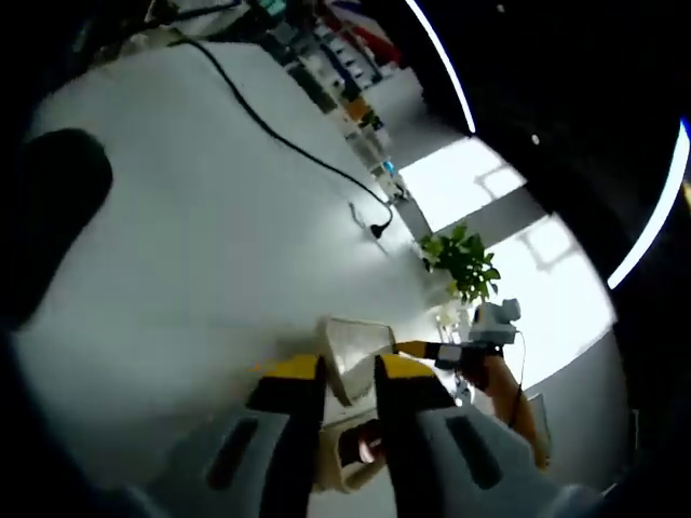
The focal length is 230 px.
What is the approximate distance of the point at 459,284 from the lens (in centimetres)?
97.0

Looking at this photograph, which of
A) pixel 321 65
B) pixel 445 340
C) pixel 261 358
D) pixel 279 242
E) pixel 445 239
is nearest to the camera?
pixel 261 358

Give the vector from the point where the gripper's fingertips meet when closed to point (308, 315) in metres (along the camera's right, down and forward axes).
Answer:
(-0.035, 0.000, 0.060)

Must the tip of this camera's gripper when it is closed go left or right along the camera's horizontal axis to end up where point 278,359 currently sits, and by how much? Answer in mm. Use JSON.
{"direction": "left", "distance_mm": 46}

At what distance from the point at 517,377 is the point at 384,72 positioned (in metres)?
5.424

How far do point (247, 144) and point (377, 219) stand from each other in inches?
18.74

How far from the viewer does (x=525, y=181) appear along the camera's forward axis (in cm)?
252.8

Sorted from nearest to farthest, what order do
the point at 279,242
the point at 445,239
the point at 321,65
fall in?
the point at 279,242
the point at 445,239
the point at 321,65

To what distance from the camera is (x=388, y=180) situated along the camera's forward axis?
3.127 m

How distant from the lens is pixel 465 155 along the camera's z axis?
3.394m

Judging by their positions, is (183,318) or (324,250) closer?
(183,318)

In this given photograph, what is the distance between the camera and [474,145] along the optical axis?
3378mm

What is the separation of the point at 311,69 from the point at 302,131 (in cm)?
251.6

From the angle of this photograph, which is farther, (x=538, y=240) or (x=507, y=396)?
(x=538, y=240)

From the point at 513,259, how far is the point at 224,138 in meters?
2.972

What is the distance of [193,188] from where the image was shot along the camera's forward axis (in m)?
0.125

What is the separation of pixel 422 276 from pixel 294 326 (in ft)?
3.051

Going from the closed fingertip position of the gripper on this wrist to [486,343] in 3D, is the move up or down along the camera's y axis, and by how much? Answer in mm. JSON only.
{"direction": "down", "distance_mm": 74}

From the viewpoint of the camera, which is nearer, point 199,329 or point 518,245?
point 199,329

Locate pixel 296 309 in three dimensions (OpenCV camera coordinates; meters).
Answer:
(-0.045, 0.043, 0.174)

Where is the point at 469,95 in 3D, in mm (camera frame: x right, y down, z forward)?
(2018, -2764, 2784)

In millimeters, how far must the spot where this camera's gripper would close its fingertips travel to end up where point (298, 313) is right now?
64

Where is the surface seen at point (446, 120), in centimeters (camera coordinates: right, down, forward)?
(210.4, -302.1, 408.1)

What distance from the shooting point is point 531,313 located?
1868 mm

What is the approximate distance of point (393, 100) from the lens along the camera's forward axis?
12.999ft

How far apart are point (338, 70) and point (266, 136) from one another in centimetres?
454.9

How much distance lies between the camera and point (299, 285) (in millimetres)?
194
